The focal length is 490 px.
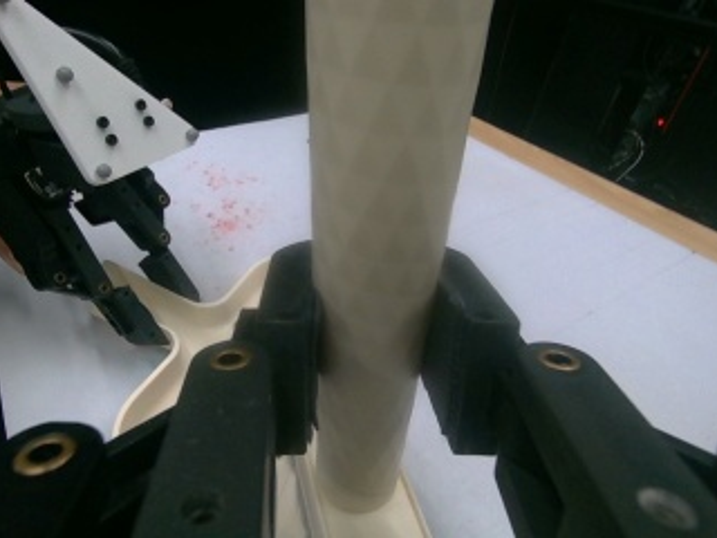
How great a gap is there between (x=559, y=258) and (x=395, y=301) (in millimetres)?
348

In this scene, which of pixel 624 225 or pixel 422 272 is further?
pixel 624 225

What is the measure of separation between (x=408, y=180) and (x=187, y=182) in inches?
15.68

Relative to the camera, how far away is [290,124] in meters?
0.557

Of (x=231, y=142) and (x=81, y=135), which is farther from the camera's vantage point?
(x=231, y=142)

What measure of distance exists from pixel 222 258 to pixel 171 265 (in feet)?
0.243

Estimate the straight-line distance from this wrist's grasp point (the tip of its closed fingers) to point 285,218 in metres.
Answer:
0.297

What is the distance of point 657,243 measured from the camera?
43.2 centimetres

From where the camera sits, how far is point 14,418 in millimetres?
230

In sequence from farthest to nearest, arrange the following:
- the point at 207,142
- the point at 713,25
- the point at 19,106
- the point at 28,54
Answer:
the point at 713,25 → the point at 207,142 → the point at 19,106 → the point at 28,54

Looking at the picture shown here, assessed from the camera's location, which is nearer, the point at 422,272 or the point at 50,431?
the point at 50,431

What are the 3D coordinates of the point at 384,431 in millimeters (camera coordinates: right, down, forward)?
(6, 36, 108)

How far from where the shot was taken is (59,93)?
0.542ft

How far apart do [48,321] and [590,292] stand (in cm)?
36.5

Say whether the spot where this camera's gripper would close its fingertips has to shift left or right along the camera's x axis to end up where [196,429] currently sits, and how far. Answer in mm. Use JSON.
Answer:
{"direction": "left", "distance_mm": 20}

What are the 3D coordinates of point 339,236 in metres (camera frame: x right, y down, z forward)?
(-0.003, -0.005, 0.077)

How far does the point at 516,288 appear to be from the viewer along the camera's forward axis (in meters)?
0.360

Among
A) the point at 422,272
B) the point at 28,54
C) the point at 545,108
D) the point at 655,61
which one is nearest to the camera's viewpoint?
the point at 422,272

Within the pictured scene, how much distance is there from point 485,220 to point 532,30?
3.822 feet

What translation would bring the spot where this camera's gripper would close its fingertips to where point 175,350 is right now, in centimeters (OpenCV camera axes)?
(-9.9, 3.7, 14.3)

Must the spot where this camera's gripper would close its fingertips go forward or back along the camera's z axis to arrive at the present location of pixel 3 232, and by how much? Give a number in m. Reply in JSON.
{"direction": "forward", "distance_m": 0.093}

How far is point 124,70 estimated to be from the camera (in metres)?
0.212

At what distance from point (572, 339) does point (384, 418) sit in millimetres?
259

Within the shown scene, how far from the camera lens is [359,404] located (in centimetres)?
9.8

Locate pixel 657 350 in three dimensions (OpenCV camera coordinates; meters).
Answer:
(0.191, 0.053, 0.324)

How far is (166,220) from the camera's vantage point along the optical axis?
379mm

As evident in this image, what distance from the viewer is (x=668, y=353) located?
32.4 cm
